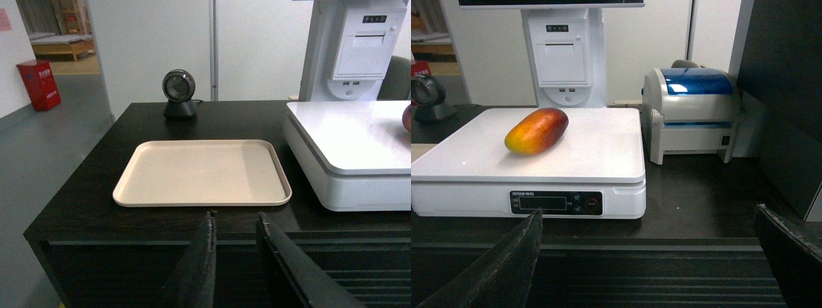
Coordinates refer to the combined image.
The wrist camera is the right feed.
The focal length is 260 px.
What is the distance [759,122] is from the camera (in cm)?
51.9

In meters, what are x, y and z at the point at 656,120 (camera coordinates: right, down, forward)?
(0.068, -0.075, 0.505)

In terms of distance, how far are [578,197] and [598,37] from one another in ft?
1.32

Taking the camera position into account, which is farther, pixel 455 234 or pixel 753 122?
pixel 753 122

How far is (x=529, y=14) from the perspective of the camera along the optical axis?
0.55m

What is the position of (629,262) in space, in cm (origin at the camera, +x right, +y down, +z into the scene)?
(1.2, 15.5, 38.8)

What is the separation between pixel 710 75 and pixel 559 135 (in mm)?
323

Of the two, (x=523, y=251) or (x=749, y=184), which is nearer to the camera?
(x=523, y=251)

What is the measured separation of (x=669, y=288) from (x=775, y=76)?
1.192 ft

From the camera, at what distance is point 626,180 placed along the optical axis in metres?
0.36

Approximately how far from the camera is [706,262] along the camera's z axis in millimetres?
394

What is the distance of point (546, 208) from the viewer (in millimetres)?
375

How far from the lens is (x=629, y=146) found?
1.445 feet

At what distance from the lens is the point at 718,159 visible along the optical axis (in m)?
0.57

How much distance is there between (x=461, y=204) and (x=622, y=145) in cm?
26.2

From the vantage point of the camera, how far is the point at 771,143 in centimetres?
48.9
